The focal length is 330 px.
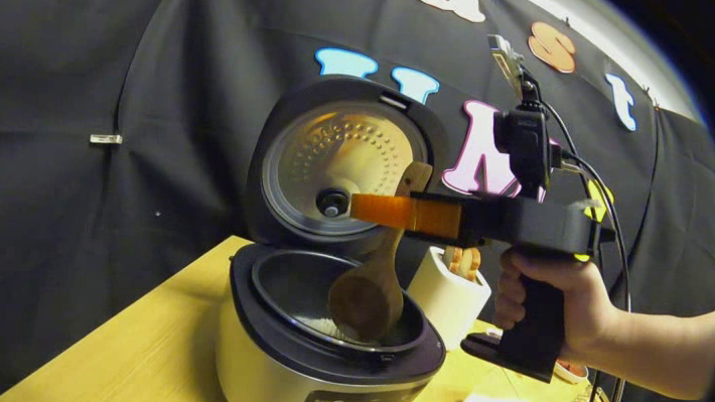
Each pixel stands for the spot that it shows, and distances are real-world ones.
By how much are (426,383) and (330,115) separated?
317 millimetres

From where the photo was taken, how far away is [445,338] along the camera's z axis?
57.8 cm

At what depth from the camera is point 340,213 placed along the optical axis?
0.419 metres

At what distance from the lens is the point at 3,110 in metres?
0.310

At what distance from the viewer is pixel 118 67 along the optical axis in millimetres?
623

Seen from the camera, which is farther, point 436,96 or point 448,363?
point 436,96

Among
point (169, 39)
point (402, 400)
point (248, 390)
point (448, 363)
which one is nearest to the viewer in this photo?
point (248, 390)

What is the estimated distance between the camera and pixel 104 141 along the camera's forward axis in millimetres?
622

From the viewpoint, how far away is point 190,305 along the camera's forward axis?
0.411 m

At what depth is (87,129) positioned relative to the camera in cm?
57.2

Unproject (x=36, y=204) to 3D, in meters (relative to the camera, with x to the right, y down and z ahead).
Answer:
(-0.668, -0.043, 0.443)

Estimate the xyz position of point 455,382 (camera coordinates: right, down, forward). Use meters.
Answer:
(0.209, 0.345, 0.488)

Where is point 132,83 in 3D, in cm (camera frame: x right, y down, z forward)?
(-55.9, -41.5, 68.3)

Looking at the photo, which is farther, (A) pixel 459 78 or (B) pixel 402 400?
(A) pixel 459 78

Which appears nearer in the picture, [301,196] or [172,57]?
[301,196]

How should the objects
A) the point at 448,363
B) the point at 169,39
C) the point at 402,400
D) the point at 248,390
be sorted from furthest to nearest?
the point at 169,39 → the point at 448,363 → the point at 402,400 → the point at 248,390

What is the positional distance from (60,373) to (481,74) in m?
1.156

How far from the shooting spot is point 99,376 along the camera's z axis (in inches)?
7.91

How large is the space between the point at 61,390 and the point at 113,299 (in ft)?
2.320

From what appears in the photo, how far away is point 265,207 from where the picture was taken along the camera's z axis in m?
0.372

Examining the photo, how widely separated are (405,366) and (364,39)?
0.888m

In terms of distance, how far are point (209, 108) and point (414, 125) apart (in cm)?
62.4

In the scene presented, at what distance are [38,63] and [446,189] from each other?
3.422ft
